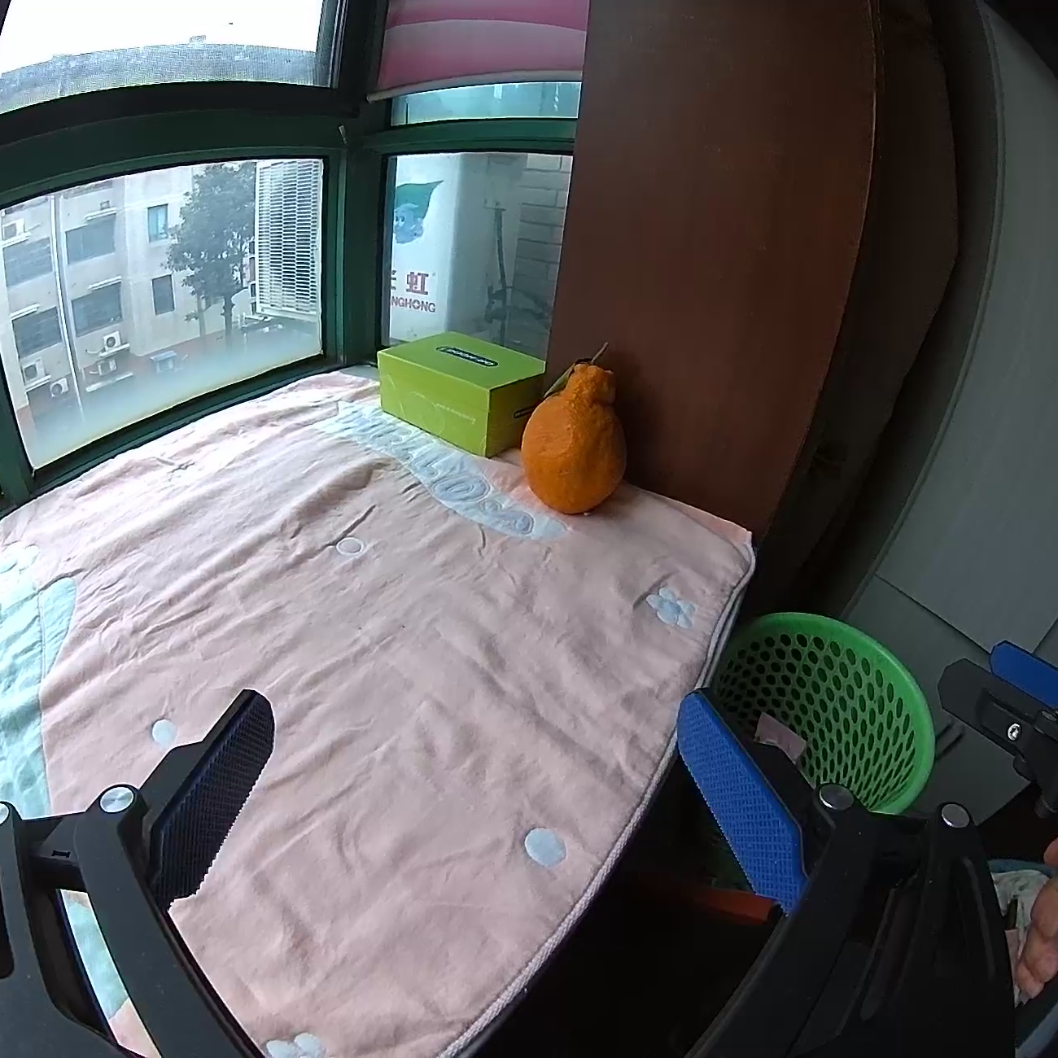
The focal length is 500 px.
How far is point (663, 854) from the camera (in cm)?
48.6
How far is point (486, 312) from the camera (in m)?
1.068
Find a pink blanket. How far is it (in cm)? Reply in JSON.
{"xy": [474, 666], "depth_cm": 34.4}
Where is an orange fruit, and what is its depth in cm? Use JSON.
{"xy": [574, 446], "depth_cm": 44.9}
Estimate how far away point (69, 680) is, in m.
0.291
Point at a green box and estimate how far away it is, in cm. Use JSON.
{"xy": [470, 391], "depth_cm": 54.3}
